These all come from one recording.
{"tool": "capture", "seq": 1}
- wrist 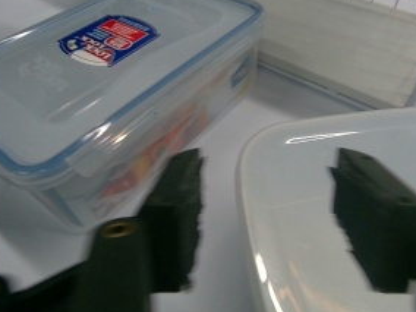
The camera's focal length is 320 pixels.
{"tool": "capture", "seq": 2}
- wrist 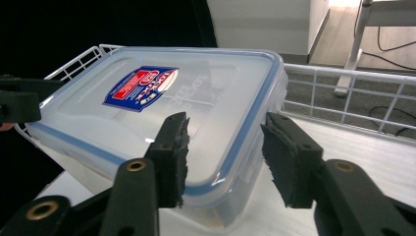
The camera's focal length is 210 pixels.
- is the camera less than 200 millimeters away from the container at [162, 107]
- Yes
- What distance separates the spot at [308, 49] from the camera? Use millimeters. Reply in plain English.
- The image puts the spot at [308, 49] at a depth of 1523 millimeters.
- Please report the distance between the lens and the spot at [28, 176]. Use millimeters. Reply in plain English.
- The spot at [28, 176] is at a depth of 1115 millimeters.
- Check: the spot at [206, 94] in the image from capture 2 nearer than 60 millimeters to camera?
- No
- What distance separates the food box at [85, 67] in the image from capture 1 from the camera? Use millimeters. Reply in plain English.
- Relative to the camera, the food box at [85, 67] in the image from capture 1 sits at a depth of 197 millimeters.
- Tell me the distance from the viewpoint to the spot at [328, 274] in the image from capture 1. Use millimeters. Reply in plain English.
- The camera sees the spot at [328, 274] in the image from capture 1 at a depth of 171 millimeters.
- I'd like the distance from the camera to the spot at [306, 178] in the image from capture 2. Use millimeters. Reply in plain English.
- The range from the camera to the spot at [306, 178] in the image from capture 2 is 74 millimeters.
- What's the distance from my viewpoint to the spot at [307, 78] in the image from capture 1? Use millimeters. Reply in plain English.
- Looking through the camera, the spot at [307, 78] in the image from capture 1 is about 264 millimeters away.
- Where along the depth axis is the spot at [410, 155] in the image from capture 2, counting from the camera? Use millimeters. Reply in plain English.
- From the lens, the spot at [410, 155] in the image from capture 2 is about 149 millimeters away.
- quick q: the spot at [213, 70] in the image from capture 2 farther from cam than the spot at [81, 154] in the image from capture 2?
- Yes
